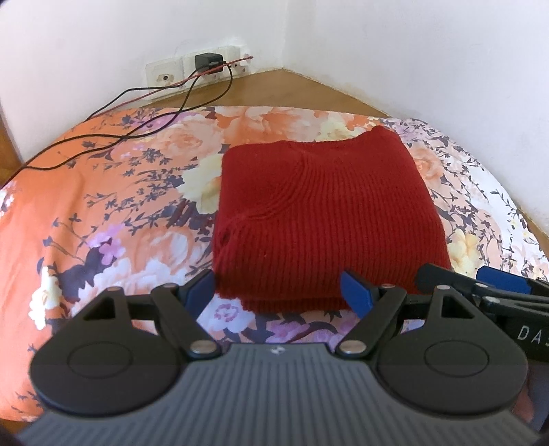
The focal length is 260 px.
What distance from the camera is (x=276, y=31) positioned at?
1.978 feet

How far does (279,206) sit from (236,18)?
577mm

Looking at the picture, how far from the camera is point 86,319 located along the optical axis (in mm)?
62

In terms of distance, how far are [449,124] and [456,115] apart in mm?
27

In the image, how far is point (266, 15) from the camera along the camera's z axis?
1.789 ft

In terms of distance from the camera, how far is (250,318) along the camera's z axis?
21.9 centimetres

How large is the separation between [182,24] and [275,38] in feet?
0.98

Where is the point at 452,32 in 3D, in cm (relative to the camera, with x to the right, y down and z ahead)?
(35.6, -36.9, 33.0)

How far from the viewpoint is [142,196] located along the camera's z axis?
30.5 cm

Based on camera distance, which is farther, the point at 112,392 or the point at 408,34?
the point at 408,34

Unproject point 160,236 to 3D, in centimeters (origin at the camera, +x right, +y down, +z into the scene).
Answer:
(-13.2, 2.7, 26.5)

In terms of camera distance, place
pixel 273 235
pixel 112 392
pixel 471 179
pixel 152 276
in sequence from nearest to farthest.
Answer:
pixel 112 392 → pixel 273 235 → pixel 152 276 → pixel 471 179

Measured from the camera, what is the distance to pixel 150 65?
441 millimetres

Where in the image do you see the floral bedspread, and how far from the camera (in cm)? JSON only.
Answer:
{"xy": [113, 206], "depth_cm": 28.7}

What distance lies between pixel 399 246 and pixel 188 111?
44.1 cm

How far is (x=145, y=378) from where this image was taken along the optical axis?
0.147 ft

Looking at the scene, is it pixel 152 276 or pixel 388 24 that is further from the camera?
pixel 388 24

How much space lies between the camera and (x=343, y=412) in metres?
0.04
